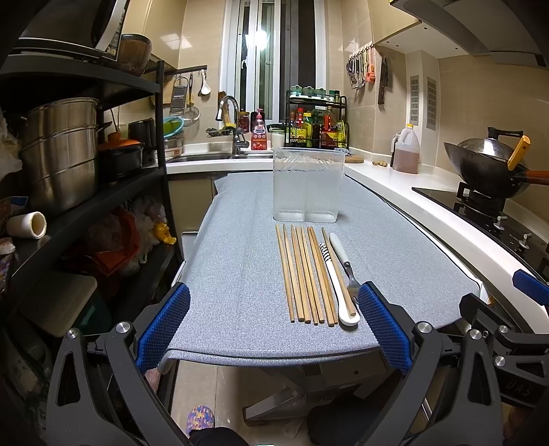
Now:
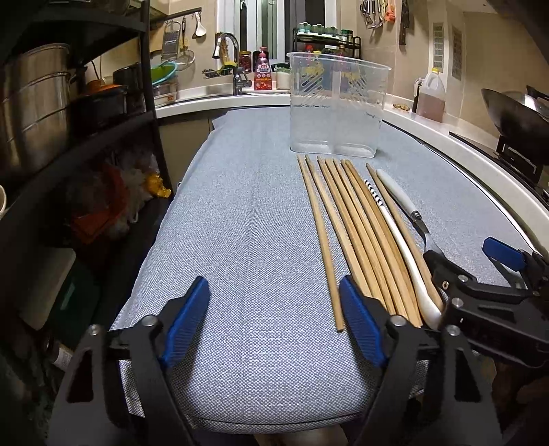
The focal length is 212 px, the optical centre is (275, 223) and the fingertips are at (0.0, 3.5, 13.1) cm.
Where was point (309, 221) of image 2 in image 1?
[277, 270]
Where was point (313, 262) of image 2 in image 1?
[278, 291]
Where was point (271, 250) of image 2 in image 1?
[254, 284]
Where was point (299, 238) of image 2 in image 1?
[270, 278]
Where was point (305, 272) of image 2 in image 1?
[272, 296]
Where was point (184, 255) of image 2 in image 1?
[206, 284]
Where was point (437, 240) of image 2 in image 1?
[361, 279]
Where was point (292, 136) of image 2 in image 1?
[275, 206]
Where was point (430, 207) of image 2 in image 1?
[365, 257]
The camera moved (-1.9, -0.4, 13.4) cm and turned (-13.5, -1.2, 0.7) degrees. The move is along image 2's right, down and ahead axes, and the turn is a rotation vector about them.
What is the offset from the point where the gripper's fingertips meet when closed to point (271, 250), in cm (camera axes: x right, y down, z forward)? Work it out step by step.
Match in image 1: (254, 284)
Lens distortion: too large to triangulate
Estimated depth ~ 14.7 cm
Right of the camera = (x - centre x) * depth / focal length = (271 - 275) * 14.7 / 212 = -0.3 cm
Down from the camera = (y - centre y) * depth / focal length = (250 - 223) * 14.7 / 212 = 1.9 cm
From the fingertips = (right, down, depth) - fingertips = (-0.3, 1.9, 14.7) - (0.0, 3.5, 13.1) = (-0.3, -1.6, 1.6) cm
If I closed now, would that point be between the fingertips? no
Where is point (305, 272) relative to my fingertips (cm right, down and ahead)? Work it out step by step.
Match in image 1: (272, 296)
Lens distortion: small
Corrected for the turn = (272, 296) rotated by (13.5, 1.2, -0.7) degrees = (277, 243)
Parallax in y = 243 - 272 = -29 px
Pixels from centre = 243 - 223 = 20 px
Depth = (focal length * move down - pixels from centre * move ahead) / parallax = (212 * (-0.4) - 20 * 13.4) / (-29) = (-84.8 - 268) / (-29) = -352.8 / (-29) = 12.2 cm
Right of the camera = (x - centre x) * depth / focal length = (305 - 275) * 12.2 / 212 = 1.7 cm
Down from the camera = (y - centre y) * depth / focal length = (272 - 223) * 12.2 / 212 = 2.8 cm
From the fingertips = (right, down, depth) - fingertips = (1.7, 2.8, 12.2) - (0.0, 3.5, 13.1) = (1.7, -0.7, -0.9) cm
If I closed now, would that point be between the fingertips? yes
